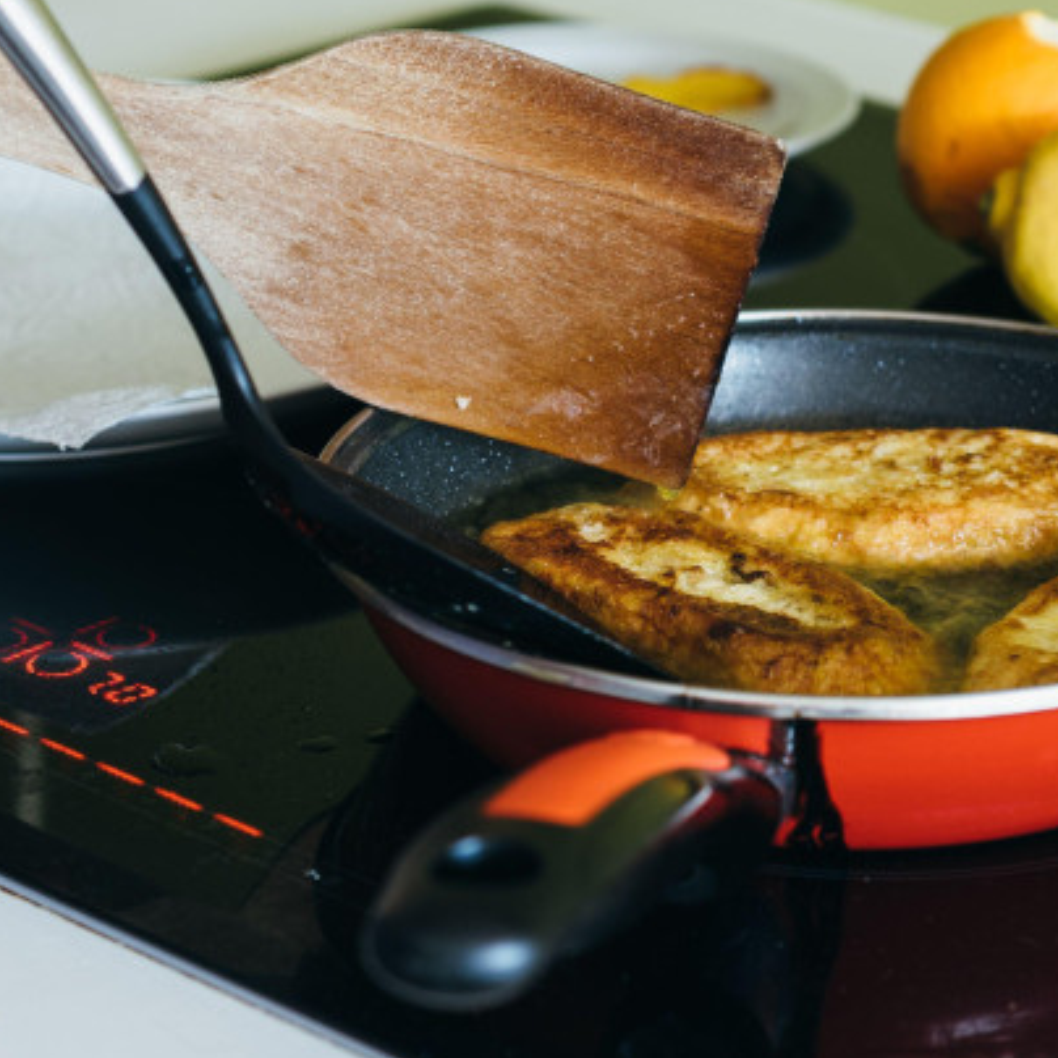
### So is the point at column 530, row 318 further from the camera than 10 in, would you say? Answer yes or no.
Yes.

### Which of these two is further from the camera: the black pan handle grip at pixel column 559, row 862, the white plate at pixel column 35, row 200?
The white plate.

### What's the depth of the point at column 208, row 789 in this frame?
30.9 in.

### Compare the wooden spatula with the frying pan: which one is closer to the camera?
The frying pan.

